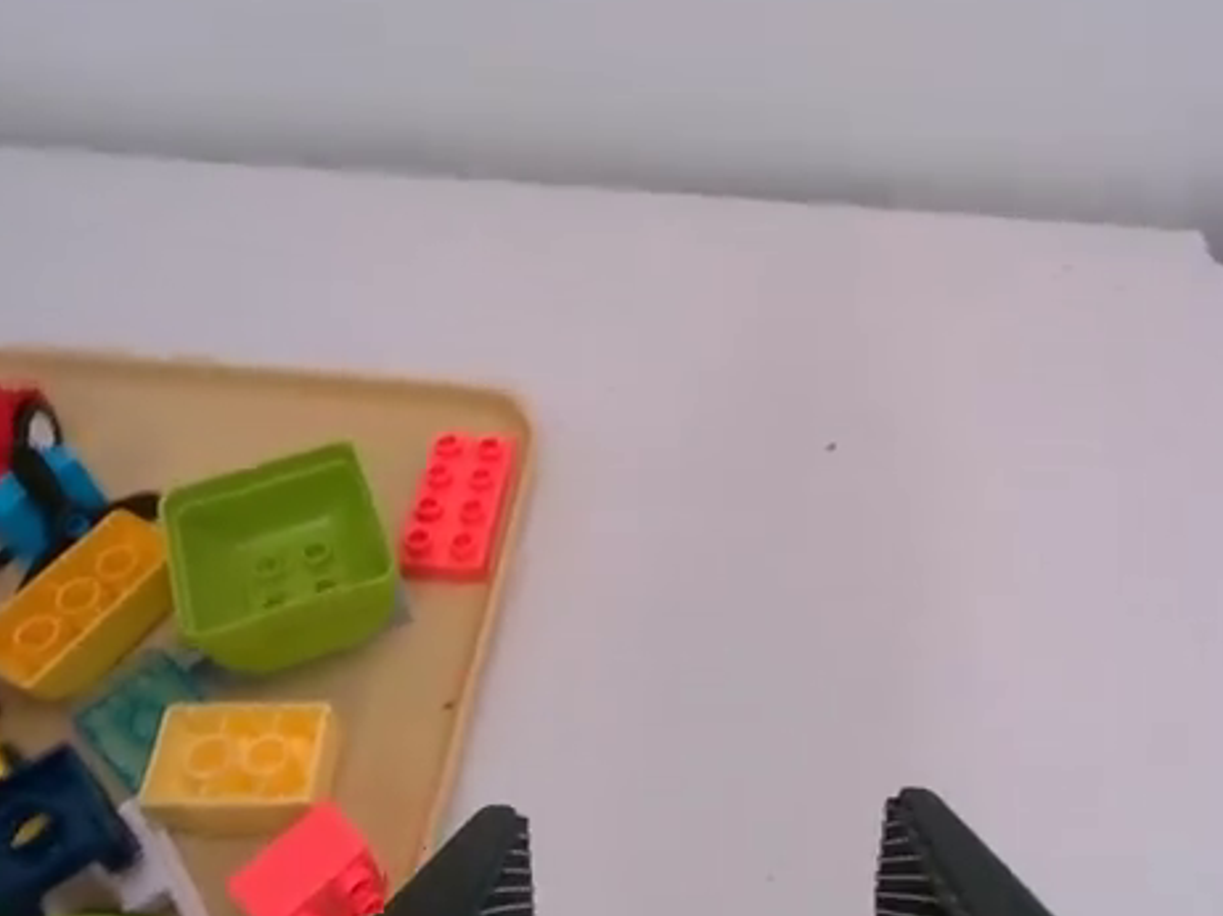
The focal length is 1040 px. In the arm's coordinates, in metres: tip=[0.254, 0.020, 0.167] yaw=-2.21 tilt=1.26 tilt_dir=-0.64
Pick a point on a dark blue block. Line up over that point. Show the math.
Dark blue block: pixel (33, 840)
Going straight down, the gripper lands: below the image
Error right in the image ≈ -0.167 m
Error up in the image ≈ 0.078 m
Image right, in the arm's axes = (cos(yaw), sin(yaw)) = (cos(-2.21), sin(-2.21)) = (-0.597, -0.803)
Image up, in the arm's axes = (-sin(yaw), cos(yaw)) = (0.803, -0.597)
Move = error right · image right + error up · image up = -0.167 · (-0.597, -0.803) + 0.078 · (0.803, -0.597) = (0.162, 0.088) m
Goal = tip + move = (0.254, 0.020) + (0.162, 0.088) = (0.416, 0.108) m
Distance to move = √(0.162² + 0.088²) = 0.184 m
Lined up before the move (within 0.02 m)? 0.184 ≥ 0.02, so no
